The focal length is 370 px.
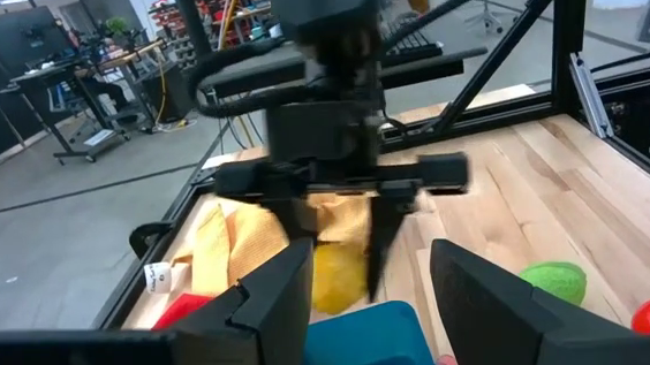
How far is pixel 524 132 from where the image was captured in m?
0.854

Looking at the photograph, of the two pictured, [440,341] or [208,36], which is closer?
[440,341]

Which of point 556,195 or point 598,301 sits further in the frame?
point 556,195

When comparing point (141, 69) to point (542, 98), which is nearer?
point (542, 98)

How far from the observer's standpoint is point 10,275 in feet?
9.367

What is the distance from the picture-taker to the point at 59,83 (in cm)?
486.5

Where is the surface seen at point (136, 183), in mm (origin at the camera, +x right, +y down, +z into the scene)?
(-1931, 13, 3890)

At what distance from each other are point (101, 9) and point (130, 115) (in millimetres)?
1414

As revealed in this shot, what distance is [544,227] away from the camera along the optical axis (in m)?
0.565

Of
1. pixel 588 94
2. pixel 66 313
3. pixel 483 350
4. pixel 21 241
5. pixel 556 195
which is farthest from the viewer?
pixel 21 241

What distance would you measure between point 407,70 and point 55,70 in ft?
16.757

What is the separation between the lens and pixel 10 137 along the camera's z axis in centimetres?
503.4

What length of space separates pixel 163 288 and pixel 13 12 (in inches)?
224.73

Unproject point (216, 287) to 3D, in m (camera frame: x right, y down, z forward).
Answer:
(-0.149, 0.144, 0.514)

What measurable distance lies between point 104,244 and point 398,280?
2990 millimetres

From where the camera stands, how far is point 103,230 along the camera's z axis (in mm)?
3133

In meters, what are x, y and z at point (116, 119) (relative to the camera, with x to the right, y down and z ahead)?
(-2.896, -0.882, 5.300)

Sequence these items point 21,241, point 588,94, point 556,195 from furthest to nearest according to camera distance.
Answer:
point 21,241 → point 588,94 → point 556,195

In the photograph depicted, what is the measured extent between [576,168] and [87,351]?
2.698ft

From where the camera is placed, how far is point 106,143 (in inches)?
196.90

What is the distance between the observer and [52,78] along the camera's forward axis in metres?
4.815

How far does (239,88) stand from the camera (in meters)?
1.302

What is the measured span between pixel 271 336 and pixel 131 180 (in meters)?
4.473
